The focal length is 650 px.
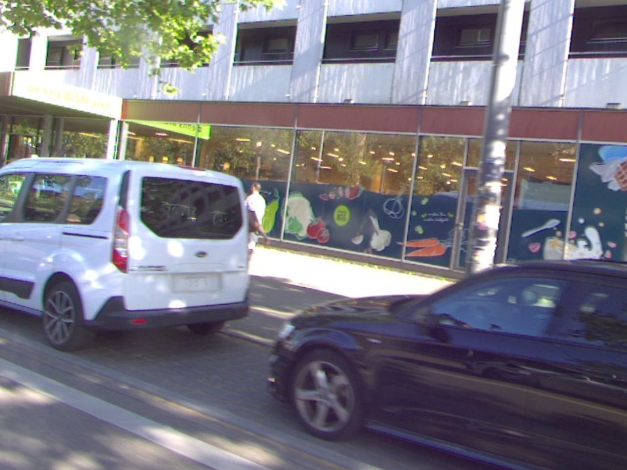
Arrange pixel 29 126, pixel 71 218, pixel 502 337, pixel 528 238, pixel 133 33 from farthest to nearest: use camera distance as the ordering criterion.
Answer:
1. pixel 29 126
2. pixel 528 238
3. pixel 133 33
4. pixel 71 218
5. pixel 502 337

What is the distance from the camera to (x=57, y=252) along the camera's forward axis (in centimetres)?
668

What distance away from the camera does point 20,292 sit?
6.97 meters

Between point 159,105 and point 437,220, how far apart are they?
11.0 m

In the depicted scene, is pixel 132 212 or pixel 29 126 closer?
pixel 132 212

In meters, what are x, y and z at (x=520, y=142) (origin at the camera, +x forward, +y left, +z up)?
(13.72, -4.55, 1.96)

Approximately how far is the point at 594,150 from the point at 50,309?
10379 mm

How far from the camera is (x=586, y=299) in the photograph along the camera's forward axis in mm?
3695

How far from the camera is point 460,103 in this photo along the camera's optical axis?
56.0 feet

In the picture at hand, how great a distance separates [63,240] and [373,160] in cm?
1487

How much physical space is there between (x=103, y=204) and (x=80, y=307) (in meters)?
0.93

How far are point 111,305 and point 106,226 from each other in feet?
2.26

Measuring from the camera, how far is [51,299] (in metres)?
6.59

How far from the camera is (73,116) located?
79.4 feet

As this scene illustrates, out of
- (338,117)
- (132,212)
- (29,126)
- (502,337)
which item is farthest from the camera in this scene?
(29,126)

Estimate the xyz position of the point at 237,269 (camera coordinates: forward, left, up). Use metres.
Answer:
(7.06, 0.77, -0.35)

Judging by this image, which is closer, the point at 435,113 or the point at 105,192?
the point at 105,192

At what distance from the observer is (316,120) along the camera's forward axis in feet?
57.6

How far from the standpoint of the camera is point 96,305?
20.6 feet

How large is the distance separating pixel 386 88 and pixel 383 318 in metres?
15.1

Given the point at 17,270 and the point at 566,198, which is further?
the point at 566,198

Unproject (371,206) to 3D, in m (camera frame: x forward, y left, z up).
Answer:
(16.20, -1.49, 0.70)

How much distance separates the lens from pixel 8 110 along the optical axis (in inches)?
991
